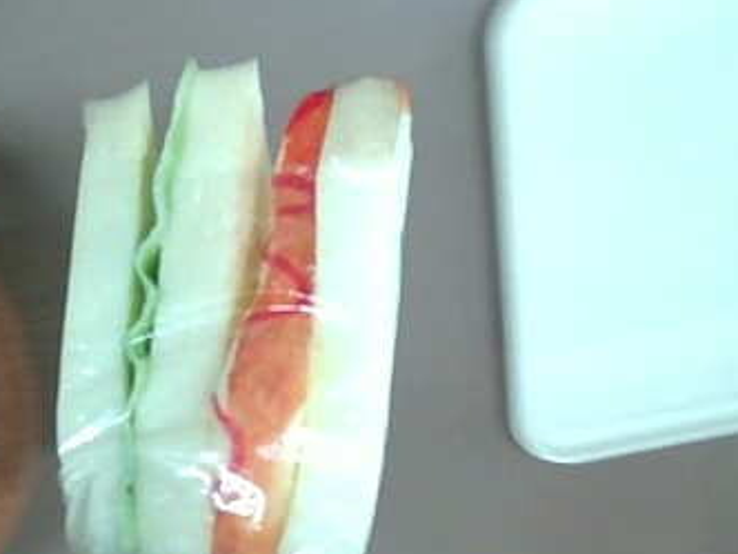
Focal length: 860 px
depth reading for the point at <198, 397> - 10.9cm
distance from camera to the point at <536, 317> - 46.6cm
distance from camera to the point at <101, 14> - 38.5cm
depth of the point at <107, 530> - 10.7cm
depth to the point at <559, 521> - 51.8cm
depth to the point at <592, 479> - 51.3cm
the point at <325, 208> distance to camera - 12.2cm
